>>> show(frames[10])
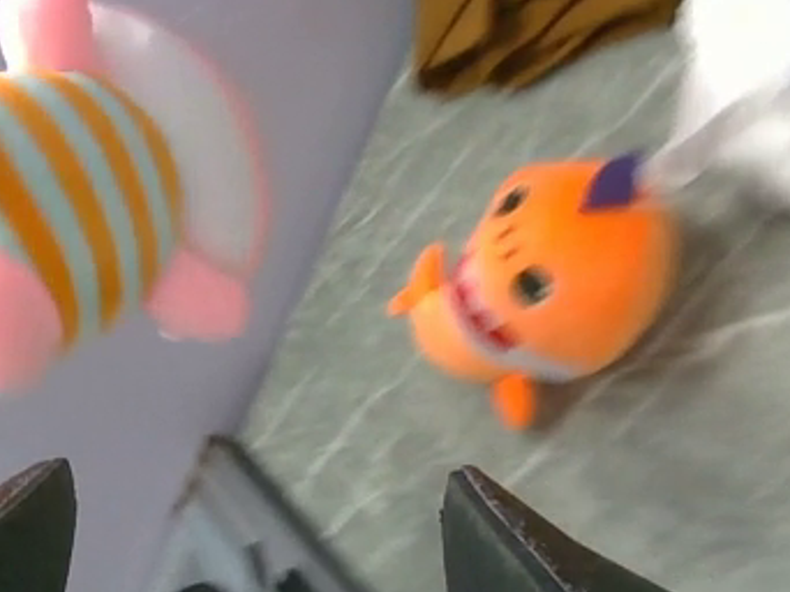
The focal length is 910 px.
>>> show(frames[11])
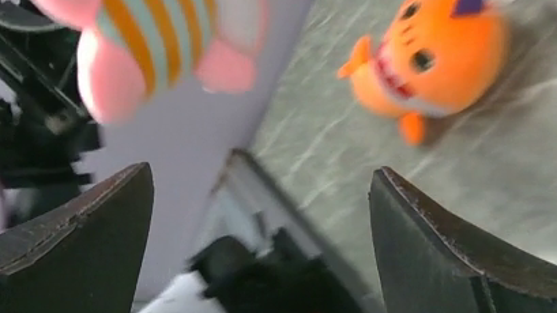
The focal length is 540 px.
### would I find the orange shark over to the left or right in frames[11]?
right

